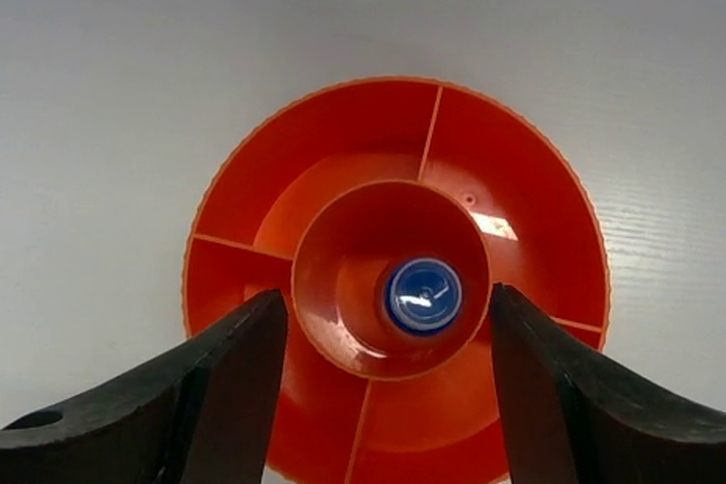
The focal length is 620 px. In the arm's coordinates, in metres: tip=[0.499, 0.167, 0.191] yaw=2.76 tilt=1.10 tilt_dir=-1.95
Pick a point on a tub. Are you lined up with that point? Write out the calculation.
Tub: pixel (531, 202)
Going straight down, the gripper lands at: (390, 308)
Error right in the picture ~ 0.052 m
Error up in the picture ~ 0.045 m
Picture right, in the arm's axes = (cos(yaw), sin(yaw)) = (cos(2.76), sin(2.76)) = (-0.928, 0.372)
Picture up, in the arm's axes = (-sin(yaw), cos(yaw)) = (-0.372, -0.928)
Move = error right * picture right + error up * picture up = 0.052 * (-0.928, 0.372) + 0.045 * (-0.372, -0.928) = (-0.065, -0.022) m
Goal = tip + move = (0.499, 0.167) + (-0.065, -0.022) = (0.434, 0.145) m
Distance to move = sqrt((-0.065)**2 + (-0.022)**2) = 0.069 m
Lined up (within 0.02 m)? 0.069 >= 0.02, so no
